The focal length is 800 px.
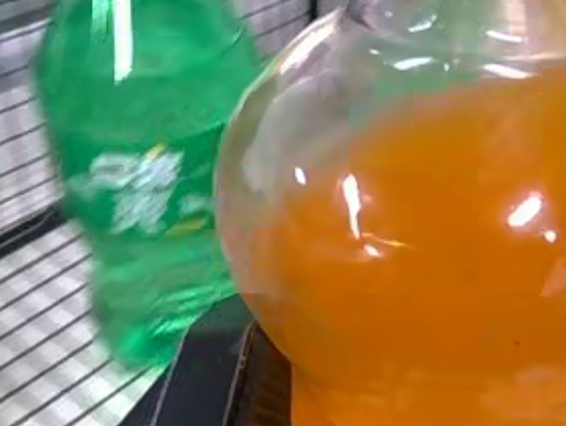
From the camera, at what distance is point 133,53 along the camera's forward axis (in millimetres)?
203

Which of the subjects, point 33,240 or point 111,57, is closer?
point 111,57

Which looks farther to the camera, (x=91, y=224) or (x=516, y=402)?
(x=91, y=224)

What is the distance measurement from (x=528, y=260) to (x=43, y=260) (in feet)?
0.918

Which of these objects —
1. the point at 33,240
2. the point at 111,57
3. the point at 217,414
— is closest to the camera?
the point at 217,414

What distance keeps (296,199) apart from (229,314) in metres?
0.021

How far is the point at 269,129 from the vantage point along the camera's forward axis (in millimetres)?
75

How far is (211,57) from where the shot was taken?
0.703 feet

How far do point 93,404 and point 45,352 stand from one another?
32mm

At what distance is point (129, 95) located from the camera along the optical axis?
0.667ft

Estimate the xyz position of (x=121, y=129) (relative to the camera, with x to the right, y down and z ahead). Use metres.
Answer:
(-0.040, -0.021, 0.205)

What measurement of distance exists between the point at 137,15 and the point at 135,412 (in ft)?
0.488

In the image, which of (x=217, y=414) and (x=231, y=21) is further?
(x=231, y=21)

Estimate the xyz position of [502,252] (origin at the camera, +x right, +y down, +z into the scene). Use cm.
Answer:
(1.8, 0.3, 6.4)

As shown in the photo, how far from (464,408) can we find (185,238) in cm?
16.3

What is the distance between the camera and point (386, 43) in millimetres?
70

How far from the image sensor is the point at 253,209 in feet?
0.243

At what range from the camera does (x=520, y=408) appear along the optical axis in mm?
71

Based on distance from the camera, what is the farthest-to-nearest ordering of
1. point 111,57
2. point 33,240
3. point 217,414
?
point 33,240
point 111,57
point 217,414

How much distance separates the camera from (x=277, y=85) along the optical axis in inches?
3.07

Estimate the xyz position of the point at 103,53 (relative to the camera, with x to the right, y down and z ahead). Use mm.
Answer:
(-44, -39, 201)

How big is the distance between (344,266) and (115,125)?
0.146 meters

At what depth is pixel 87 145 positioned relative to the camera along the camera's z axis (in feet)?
0.677
